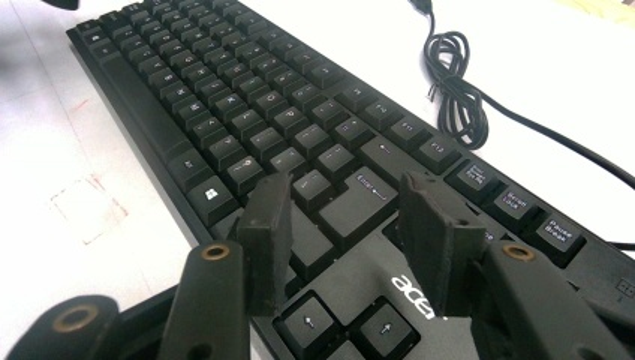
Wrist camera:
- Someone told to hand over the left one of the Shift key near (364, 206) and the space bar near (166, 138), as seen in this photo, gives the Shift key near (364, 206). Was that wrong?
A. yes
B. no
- A. yes
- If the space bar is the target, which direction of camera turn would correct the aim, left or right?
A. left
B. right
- A. left
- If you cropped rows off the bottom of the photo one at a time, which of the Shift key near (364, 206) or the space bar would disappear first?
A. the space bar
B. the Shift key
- B. the Shift key
